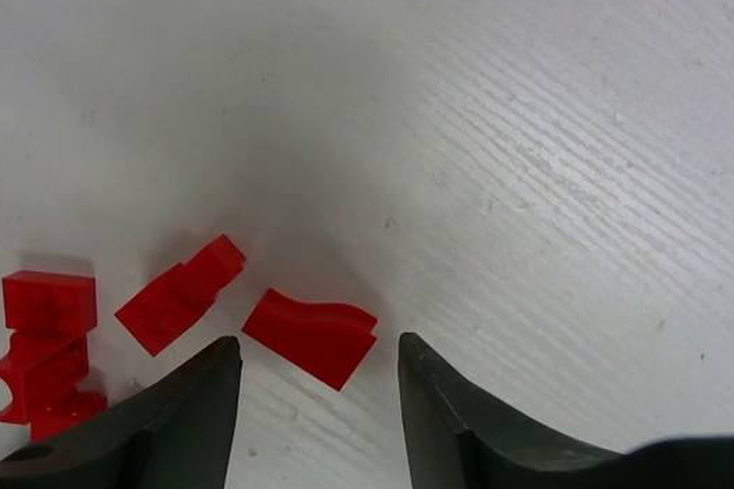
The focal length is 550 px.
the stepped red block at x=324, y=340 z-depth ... 15.1 cm
